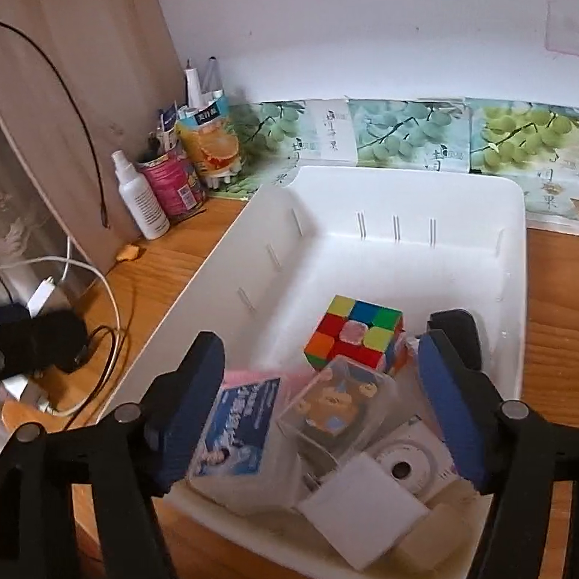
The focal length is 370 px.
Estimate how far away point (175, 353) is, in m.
0.265
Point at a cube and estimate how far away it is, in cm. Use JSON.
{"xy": [358, 330], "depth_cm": 25.5}
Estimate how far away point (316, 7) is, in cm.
38.7
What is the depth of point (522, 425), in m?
0.067
